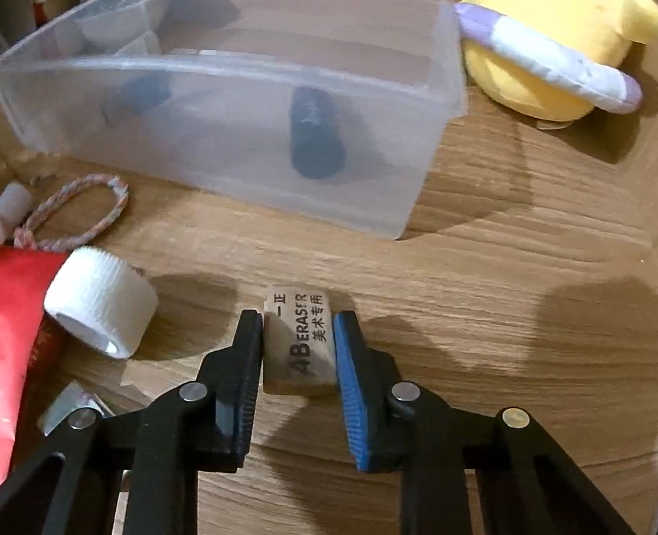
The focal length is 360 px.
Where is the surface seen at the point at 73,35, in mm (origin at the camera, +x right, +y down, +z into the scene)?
(-180, -163, 172)

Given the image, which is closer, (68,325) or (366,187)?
(68,325)

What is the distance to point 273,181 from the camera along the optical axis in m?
0.154

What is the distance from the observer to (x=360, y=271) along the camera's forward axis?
154 millimetres

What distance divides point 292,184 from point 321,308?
0.057 m

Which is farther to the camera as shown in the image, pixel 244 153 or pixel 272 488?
pixel 244 153

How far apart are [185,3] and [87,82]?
0.160m

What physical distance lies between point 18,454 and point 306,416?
0.394 ft

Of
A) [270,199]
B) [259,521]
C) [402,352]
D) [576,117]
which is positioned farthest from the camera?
[576,117]

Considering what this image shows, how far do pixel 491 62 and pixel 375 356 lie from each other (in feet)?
0.666

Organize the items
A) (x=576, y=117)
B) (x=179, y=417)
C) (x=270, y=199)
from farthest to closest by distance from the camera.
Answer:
(x=576, y=117) → (x=270, y=199) → (x=179, y=417)

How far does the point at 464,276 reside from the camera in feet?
0.512

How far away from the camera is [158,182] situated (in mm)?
176

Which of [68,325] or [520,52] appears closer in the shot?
[68,325]

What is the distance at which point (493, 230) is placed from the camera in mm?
172

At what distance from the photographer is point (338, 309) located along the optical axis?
0.144 metres

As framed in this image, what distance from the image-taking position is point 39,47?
149mm

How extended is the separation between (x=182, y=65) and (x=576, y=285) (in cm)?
20.4

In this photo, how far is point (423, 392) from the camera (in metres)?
0.080

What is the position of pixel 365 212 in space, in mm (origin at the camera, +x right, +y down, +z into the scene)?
(16, -23, 154)

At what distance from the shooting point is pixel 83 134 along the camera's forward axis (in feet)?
0.520

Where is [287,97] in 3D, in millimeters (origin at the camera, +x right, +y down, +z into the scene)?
(-13, -56, 112)

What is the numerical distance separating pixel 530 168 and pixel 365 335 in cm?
15.8
